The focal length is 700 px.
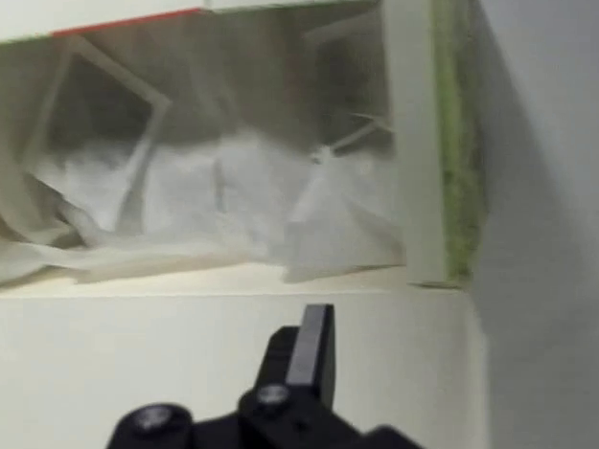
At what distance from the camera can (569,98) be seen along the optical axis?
353 millimetres

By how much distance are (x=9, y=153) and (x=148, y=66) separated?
8.8 centimetres

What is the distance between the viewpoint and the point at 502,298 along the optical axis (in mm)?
393

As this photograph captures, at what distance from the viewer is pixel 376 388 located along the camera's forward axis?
275 mm

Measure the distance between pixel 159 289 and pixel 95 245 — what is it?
0.06 metres

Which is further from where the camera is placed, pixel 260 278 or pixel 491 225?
pixel 491 225

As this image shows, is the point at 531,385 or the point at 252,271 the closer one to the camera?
the point at 252,271

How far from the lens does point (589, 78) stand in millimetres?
347

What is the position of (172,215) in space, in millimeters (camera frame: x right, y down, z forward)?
(-61, -4, 351)

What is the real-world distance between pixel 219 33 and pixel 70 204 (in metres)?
0.12

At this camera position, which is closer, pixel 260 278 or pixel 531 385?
pixel 260 278

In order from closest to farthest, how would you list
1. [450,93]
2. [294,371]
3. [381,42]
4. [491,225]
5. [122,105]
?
[294,371] → [450,93] → [381,42] → [122,105] → [491,225]

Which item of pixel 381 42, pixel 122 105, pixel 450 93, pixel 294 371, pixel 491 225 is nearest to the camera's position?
pixel 294 371

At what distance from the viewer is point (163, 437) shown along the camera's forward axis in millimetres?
107

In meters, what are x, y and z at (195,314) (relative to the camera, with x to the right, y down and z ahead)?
(-0.045, 0.040, 0.317)

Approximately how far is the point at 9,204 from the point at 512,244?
0.26 m

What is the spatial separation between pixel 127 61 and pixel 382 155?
0.13 meters

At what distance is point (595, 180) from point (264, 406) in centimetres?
30.0

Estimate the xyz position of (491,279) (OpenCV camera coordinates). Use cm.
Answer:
(11.1, 3.2, 39.3)

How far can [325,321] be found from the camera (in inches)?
5.77

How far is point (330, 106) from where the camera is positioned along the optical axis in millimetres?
318

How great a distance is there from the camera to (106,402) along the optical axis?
0.33 m

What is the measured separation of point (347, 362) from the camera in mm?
282
